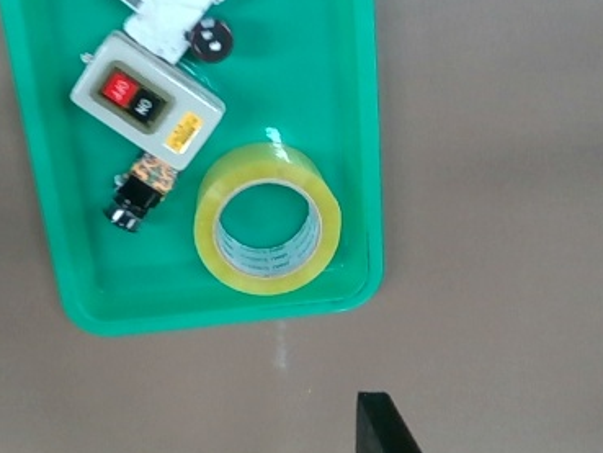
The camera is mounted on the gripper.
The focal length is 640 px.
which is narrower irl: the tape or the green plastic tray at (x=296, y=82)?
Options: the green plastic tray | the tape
the tape
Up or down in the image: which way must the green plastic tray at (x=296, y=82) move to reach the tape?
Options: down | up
down
